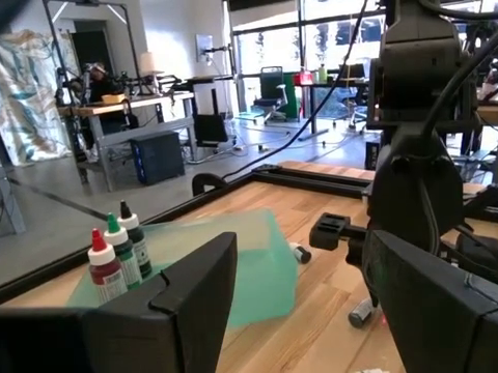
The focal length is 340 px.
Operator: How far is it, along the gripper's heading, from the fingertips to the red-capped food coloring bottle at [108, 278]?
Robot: 23.5 centimeters
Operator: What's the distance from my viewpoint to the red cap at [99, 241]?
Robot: 38.7 centimeters
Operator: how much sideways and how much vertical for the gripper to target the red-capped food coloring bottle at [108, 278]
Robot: 20.6 centimeters to the left, then 17.5 centimeters down
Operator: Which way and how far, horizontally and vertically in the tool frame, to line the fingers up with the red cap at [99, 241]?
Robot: 21.5 centimeters to the left, then 13.4 centimeters down
